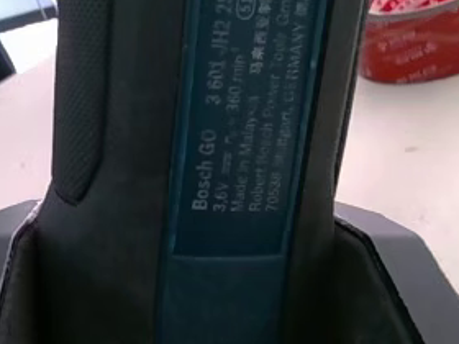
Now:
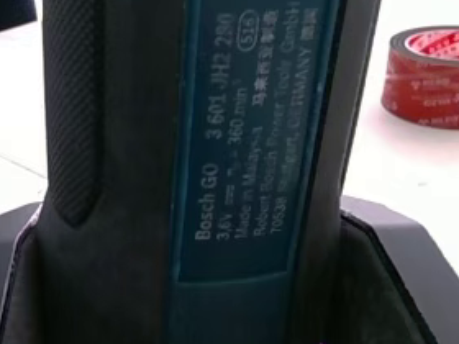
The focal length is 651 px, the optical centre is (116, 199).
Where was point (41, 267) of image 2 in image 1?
on the gripper
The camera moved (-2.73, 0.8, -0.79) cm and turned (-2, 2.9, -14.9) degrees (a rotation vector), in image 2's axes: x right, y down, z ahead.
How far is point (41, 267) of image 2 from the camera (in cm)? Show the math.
Same point in image 1: it moves with the camera, so can't triangulate
Estimated depth ~ 8.1 cm
